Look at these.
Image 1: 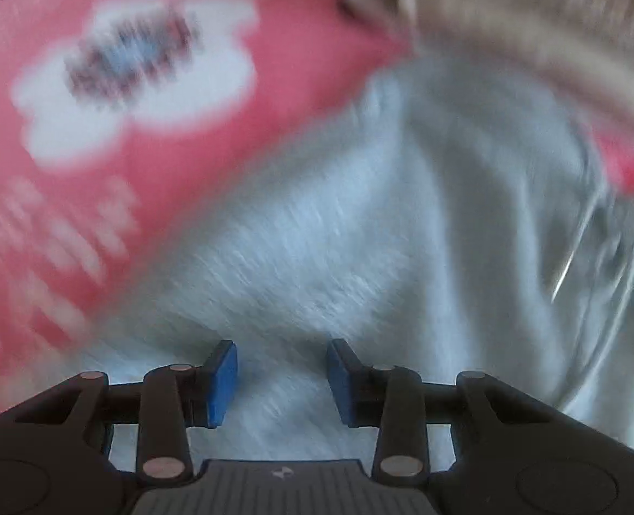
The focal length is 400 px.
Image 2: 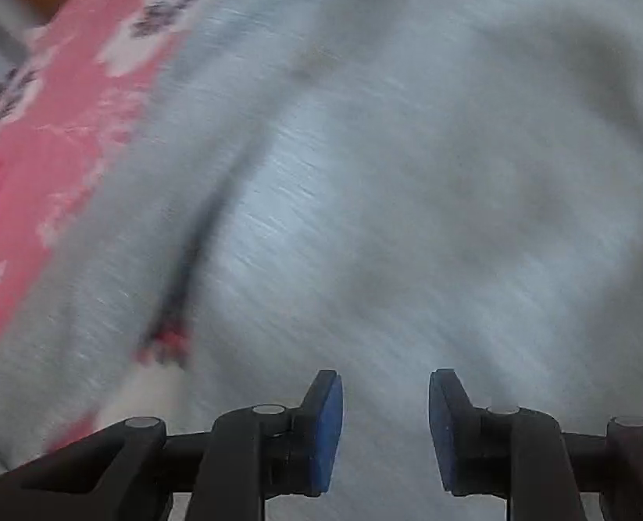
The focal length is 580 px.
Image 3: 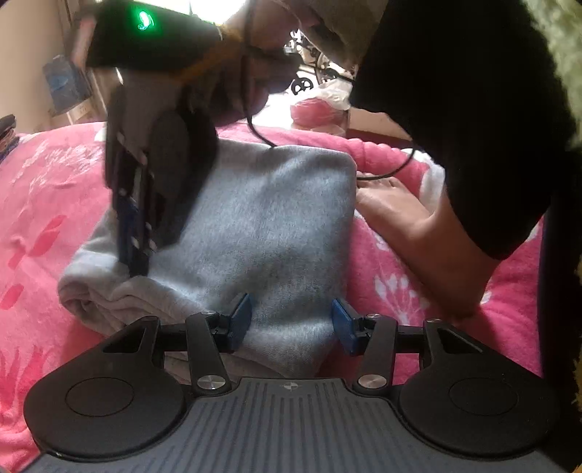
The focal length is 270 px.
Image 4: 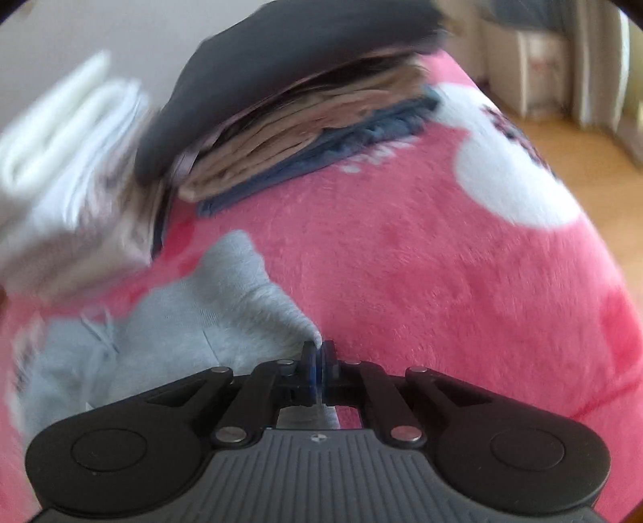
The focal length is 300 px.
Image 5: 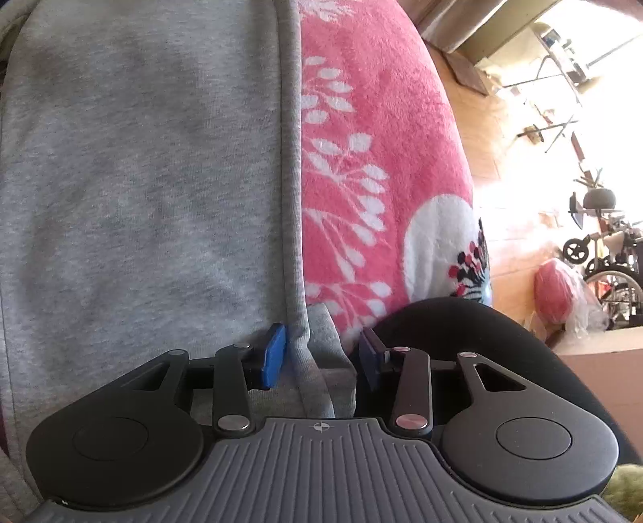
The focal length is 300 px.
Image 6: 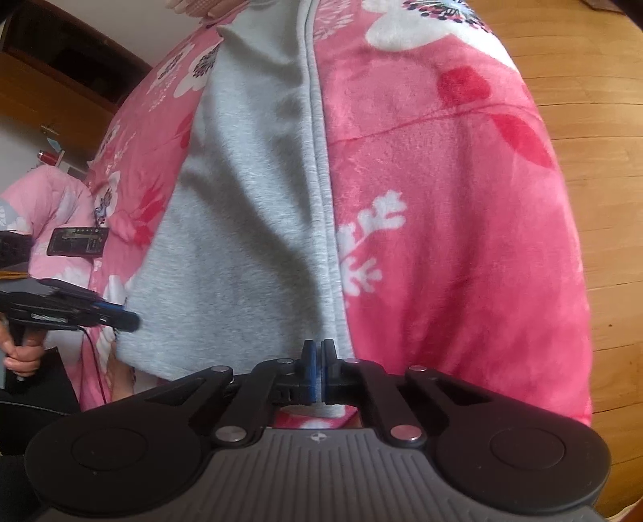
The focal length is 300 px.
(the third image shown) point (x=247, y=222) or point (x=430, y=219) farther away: Point (x=430, y=219).
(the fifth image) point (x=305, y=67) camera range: 7.6 inches.
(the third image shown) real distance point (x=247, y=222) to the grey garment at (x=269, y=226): 0.7 inches.
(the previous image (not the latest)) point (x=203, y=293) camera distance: 5.5 inches.
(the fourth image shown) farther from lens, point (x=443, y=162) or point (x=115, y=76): Point (x=115, y=76).
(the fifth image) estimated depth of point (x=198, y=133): 6.0 inches.
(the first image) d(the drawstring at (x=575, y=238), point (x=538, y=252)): 1.0 inches.
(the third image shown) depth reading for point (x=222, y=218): 7.7 inches.
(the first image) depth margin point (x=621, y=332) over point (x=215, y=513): 3.8 inches.
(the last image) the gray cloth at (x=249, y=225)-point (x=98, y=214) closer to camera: The gray cloth at (x=249, y=225).
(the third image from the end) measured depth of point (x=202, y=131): 8.2 inches.
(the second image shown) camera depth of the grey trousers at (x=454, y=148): 9.2 inches.
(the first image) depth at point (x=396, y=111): 8.4 inches.
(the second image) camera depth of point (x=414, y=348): 7.9 inches.
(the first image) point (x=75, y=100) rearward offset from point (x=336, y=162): 3.4 inches.
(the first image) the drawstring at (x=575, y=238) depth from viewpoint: 6.6 inches.
